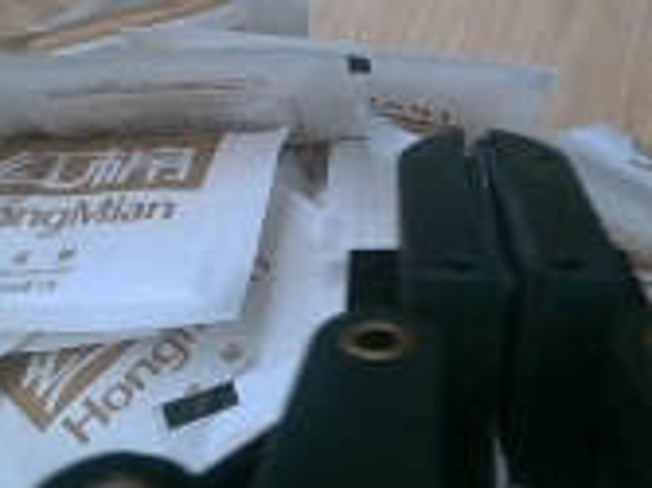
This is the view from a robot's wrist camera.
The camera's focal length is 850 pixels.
In this image, the depth of the packets at (x=87, y=232) is roughly 5.3 inches.
Of the two, pixel (x=60, y=134) and pixel (x=220, y=329), the one nearest the camera is pixel (x=220, y=329).
In terms of distance to the camera, between pixel (x=142, y=126) and pixel (x=579, y=415) the larger belongs to pixel (x=142, y=126).
Between pixel (x=579, y=415) and the packets at (x=87, y=232), the distance is 3.3 inches.
Pixel (x=564, y=290) has a depth from the camera of 3.0 inches.
The z-distance from the camera to pixel (x=244, y=107) is 5.6 inches.
From where the picture was taken, pixel (x=564, y=5) is about 8.1 inches away.
